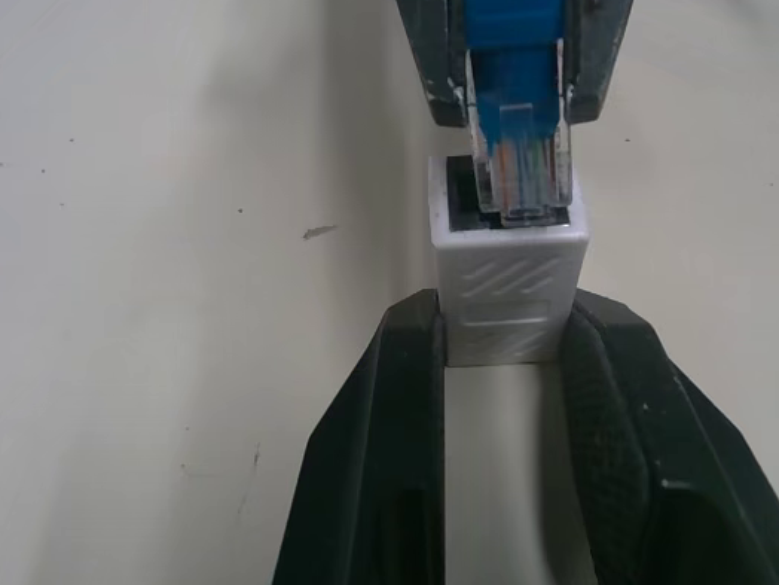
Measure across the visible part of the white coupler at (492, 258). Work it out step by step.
Real span ≈ 2.0 cm
Opposite edges: (436, 262), (585, 254)
Span in pixels = √((585 - 436)² + (262 - 254)²) = 149 px
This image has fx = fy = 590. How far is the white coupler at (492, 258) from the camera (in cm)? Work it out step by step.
Distance = focal length × real span / span in pixels = 590 × 2.0 / 149 = 7.9 cm
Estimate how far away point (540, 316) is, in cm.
8.8
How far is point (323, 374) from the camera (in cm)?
10.2
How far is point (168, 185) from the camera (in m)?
0.133
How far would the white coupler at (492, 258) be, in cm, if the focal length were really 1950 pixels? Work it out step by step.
Distance = focal length × real span / span in pixels = 1950 × 2.0 / 149 = 26.2 cm
